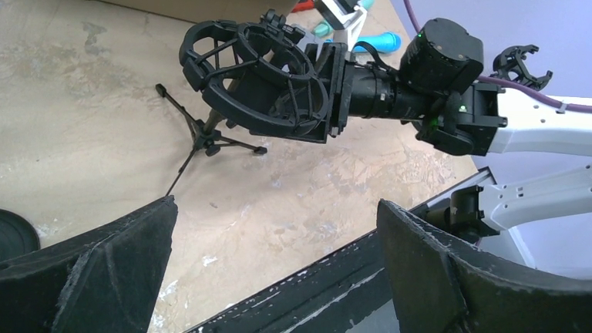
<question>how far sideways is the black round-based stand seen at (0, 236) from the tool tip</question>
<answer>I'd say 12.2 inches to the left.</answer>
<question>Compute the distance along the gripper's forward axis from the finger tips to the black round-based stand seen at (0, 236).</question>
<answer>Close to 3.4 inches.</answer>
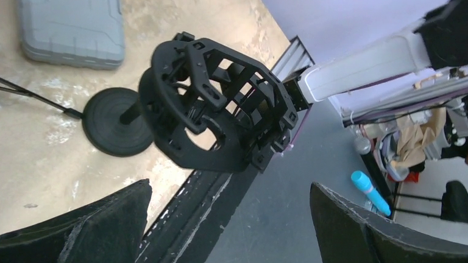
<question>how far sideways is the black shock-mount stand seen at (250, 130) from the tool tip</question>
<answer>I'd say 0.5 inches to the right.</answer>
<question>Compute the distance along the gripper's forward axis from the finger tips to the black round-base stand seen at (117, 131).</question>
<answer>Close to 7.6 inches.</answer>
